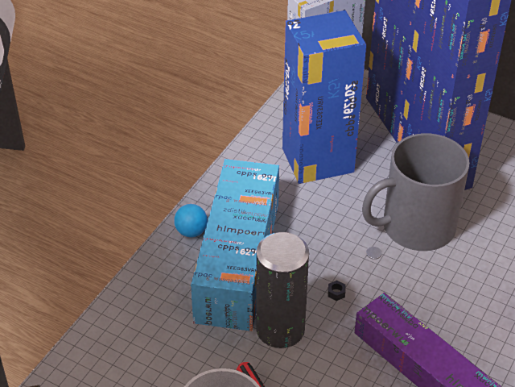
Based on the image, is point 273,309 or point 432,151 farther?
point 432,151

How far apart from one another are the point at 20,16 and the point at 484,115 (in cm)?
188.0

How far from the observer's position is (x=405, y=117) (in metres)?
1.325

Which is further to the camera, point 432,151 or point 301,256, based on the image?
point 432,151

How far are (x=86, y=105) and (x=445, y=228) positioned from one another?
1.518 metres

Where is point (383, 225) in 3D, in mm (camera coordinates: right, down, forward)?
(147, 37, 1240)

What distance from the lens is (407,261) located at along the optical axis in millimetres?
1231

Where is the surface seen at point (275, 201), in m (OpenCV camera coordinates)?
(0.021, 0.010, 1.254)

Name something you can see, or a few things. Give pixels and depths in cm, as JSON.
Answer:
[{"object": "ball", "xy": [191, 220], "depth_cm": 122.9}, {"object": "box", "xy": [234, 245], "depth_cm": 115.7}]

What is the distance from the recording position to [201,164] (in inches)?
95.86

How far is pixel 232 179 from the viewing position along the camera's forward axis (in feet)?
4.035

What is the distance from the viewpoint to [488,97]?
3.974 feet

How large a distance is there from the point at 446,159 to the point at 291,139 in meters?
0.193

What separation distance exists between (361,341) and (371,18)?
65.9cm

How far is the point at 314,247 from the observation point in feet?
4.089

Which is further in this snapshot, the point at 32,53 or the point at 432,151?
the point at 32,53

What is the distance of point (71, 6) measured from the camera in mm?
2872

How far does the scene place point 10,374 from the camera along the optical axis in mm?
2022
